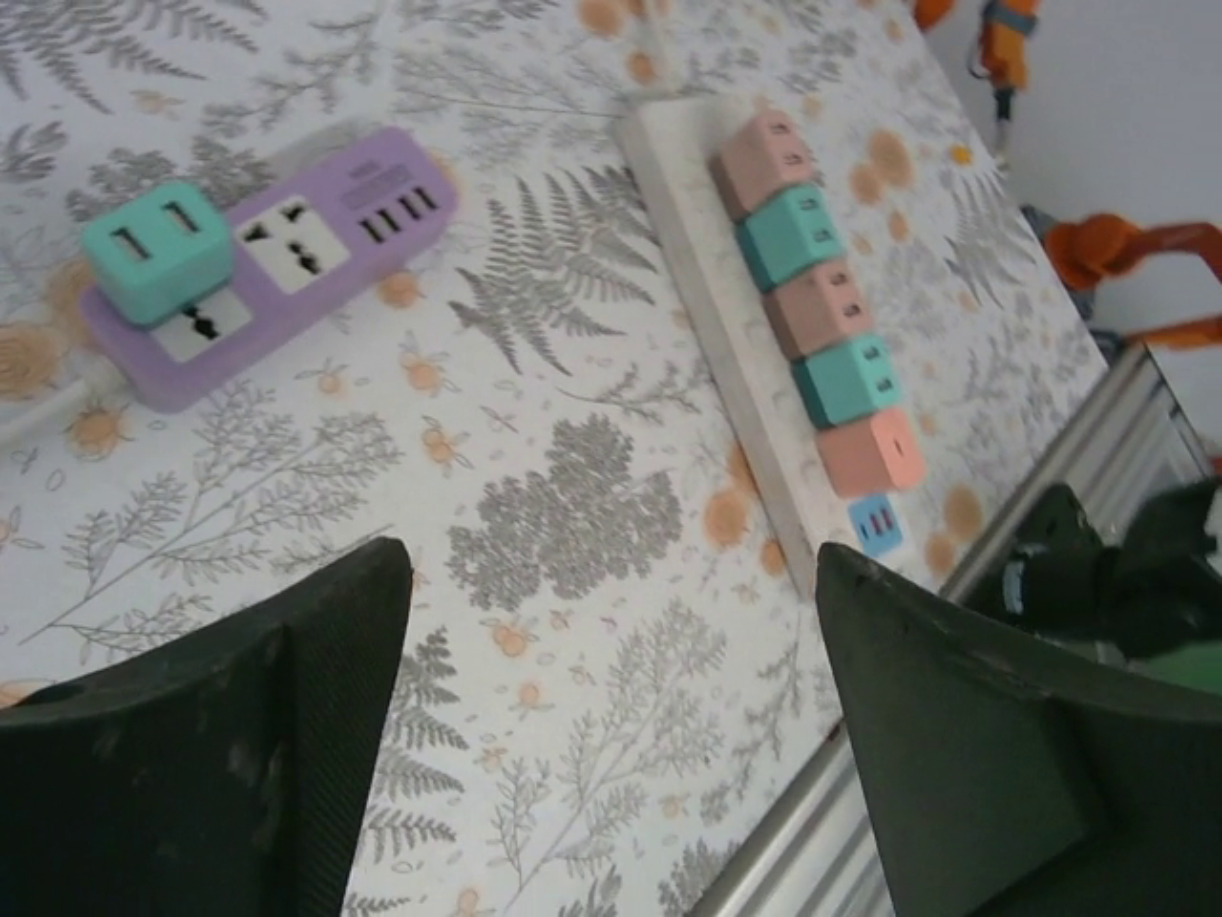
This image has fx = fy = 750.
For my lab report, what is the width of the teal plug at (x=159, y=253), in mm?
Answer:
46
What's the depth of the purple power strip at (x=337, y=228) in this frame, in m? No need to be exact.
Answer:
0.32
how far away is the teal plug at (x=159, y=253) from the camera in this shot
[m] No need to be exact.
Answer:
0.24
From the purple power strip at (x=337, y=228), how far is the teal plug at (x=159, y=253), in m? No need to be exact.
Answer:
0.09
